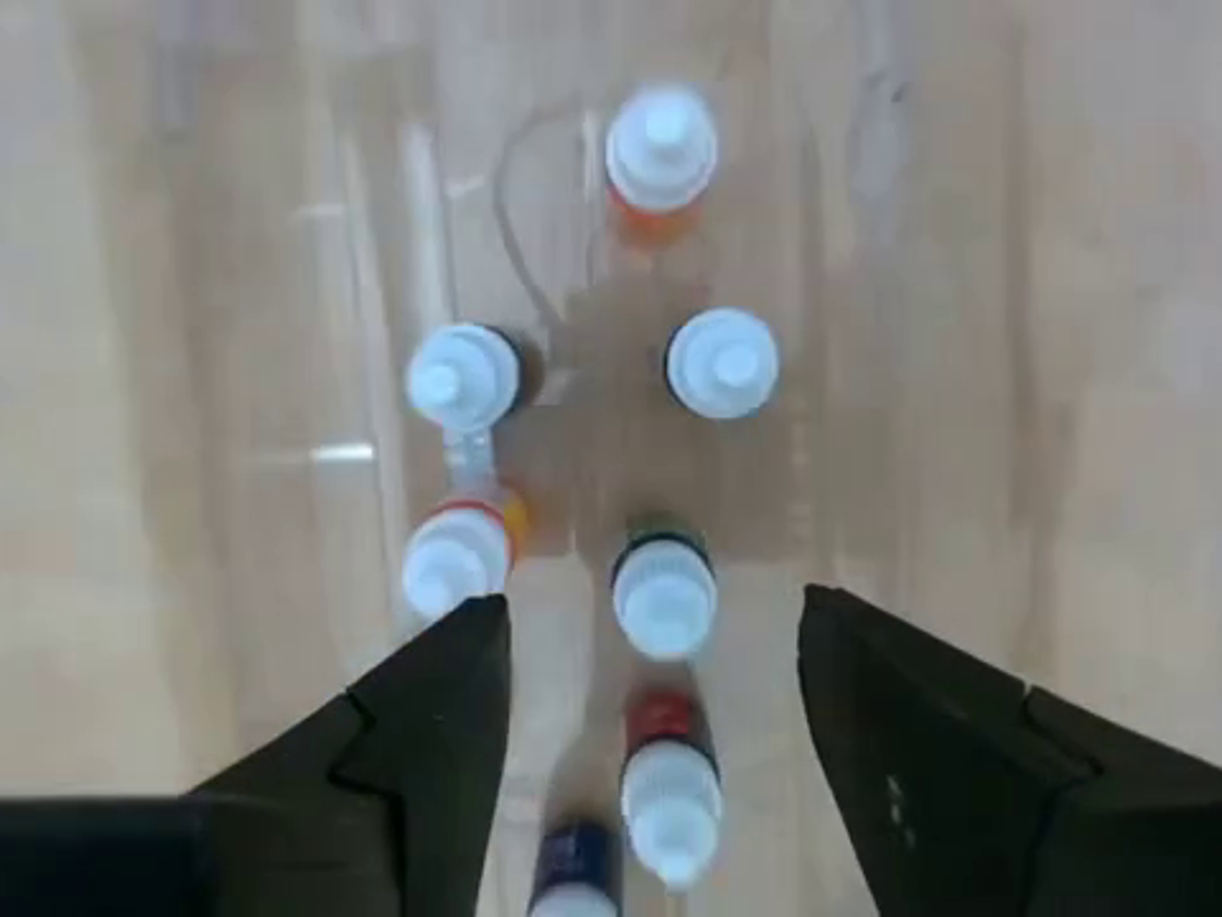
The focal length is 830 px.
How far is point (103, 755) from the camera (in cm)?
18.4
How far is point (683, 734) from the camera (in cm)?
15.8
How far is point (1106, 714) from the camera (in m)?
0.167
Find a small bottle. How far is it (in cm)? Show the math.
Position in the image: (721, 347)
Edges: (665, 364), (777, 364)
Apparent span = 777 - 665 = 112 px
Real span: about 1.6 cm
Depth = focal length * real span / apparent span = 830 * 1.6 / 112 = 11.9 cm
